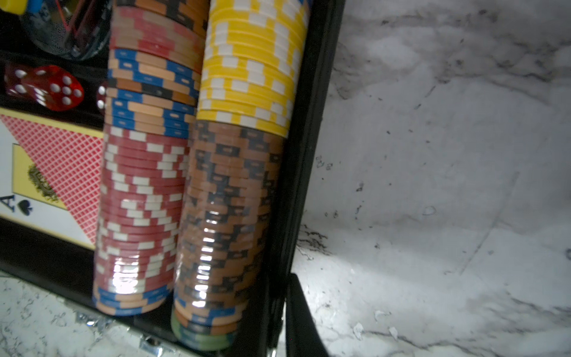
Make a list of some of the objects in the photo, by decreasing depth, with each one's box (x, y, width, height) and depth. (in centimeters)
red poker chip: [100, 210, 80, 17]; 7.9 cm
red poker chip: [98, 223, 80, 19]; 7.7 cm
red poker chip: [100, 183, 83, 19]; 7.7 cm
red poker chip: [100, 202, 82, 17]; 7.6 cm
red poker chip: [102, 168, 84, 19]; 7.6 cm
red poker chip: [100, 195, 83, 16]; 7.6 cm
red poker chip: [102, 176, 82, 19]; 7.5 cm
red poker chip: [102, 160, 86, 18]; 7.5 cm
red poker chip: [103, 151, 85, 19]; 7.4 cm
red poker chip: [104, 143, 85, 19]; 7.4 cm
red poker chip: [104, 124, 84, 23]; 7.4 cm
yellow poker chip: [206, 32, 96, 36]; 6.9 cm
yellow poker chip: [204, 44, 95, 35]; 6.9 cm
yellow poker chip: [199, 88, 92, 30]; 6.6 cm
yellow poker chip: [197, 110, 91, 28]; 6.6 cm
yellow poker chip: [198, 99, 92, 29]; 6.6 cm
yellow poker chip: [201, 78, 93, 32]; 6.5 cm
yellow poker chip: [202, 56, 96, 44]; 6.5 cm
yellow poker chip: [209, 9, 98, 41]; 6.4 cm

